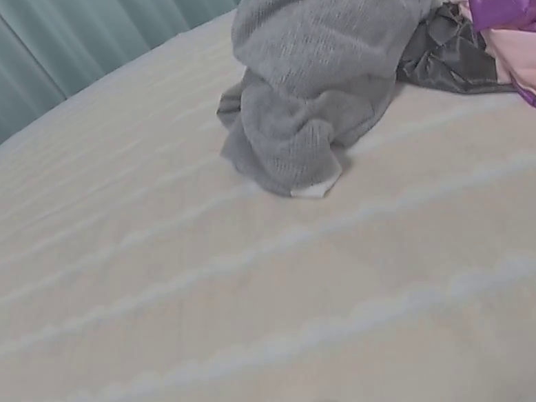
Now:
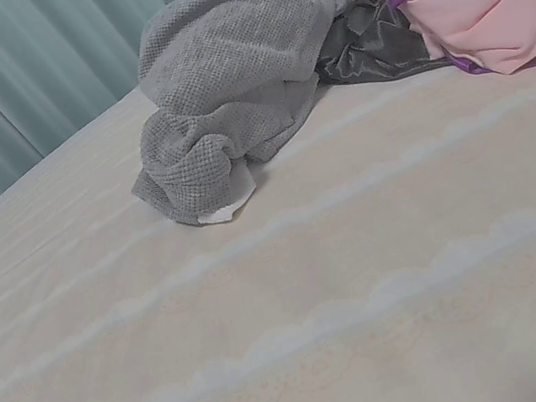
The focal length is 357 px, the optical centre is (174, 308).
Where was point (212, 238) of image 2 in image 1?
[305, 211]
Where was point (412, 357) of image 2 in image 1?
[479, 332]
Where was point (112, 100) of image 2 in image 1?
[145, 47]
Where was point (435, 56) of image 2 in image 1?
[502, 81]
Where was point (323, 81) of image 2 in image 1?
[399, 80]
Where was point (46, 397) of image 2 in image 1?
[140, 337]
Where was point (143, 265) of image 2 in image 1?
[233, 224]
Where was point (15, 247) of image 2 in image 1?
[61, 188]
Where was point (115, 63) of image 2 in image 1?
[153, 11]
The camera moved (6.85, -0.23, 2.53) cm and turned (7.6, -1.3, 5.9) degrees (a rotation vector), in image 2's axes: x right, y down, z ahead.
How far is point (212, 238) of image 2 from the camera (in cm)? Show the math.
Same point in image 1: (305, 211)
Lens distortion: too large to triangulate
Depth ≈ 22.0 cm
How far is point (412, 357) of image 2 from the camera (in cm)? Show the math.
Same point in image 1: (479, 332)
Lens distortion: too large to triangulate
Depth ≈ 10.8 cm
